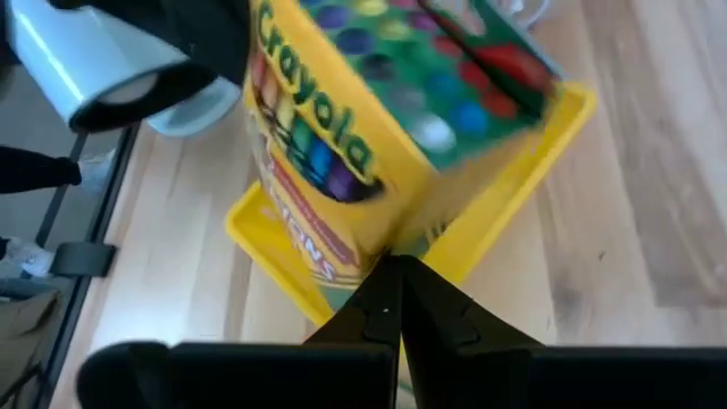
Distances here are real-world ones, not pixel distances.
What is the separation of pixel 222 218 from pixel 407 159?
9.21 inches

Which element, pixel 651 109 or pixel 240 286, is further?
pixel 240 286

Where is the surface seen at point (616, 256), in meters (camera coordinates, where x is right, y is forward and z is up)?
(0.127, 0.184, -0.025)

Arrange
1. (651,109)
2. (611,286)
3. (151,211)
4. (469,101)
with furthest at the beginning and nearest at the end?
1. (151,211)
2. (651,109)
3. (611,286)
4. (469,101)

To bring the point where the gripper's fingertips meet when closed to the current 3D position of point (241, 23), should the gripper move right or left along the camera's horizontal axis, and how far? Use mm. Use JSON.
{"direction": "left", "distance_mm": 45}

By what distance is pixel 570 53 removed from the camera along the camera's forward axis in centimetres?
23.5

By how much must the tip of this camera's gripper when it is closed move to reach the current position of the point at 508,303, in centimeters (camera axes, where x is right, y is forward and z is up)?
(6.5, 8.3, -3.3)

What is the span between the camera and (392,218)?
90mm

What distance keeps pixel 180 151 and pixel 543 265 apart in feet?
0.990

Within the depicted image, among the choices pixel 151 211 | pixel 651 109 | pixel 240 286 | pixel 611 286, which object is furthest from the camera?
pixel 151 211

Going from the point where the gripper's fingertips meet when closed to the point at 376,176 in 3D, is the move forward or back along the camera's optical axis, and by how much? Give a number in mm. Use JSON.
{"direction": "back", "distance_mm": 23}

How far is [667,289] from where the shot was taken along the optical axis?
172 mm

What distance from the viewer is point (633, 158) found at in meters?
0.199

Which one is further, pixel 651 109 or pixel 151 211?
pixel 151 211

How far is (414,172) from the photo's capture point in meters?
0.080

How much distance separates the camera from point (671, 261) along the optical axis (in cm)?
17.5

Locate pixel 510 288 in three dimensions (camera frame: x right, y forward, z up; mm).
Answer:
(77, 195, -44)

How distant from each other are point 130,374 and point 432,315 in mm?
49

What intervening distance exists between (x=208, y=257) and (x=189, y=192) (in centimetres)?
6.6

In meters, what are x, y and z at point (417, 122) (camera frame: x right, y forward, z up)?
(0.011, 0.080, 0.018)

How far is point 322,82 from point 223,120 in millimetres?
270

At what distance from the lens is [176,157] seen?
0.326m

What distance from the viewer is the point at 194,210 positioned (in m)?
0.294

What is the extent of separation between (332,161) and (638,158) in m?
0.189

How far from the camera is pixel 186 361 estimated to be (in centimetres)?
3.5

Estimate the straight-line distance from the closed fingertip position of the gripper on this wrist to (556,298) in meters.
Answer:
0.119

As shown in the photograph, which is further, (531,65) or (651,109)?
(651,109)
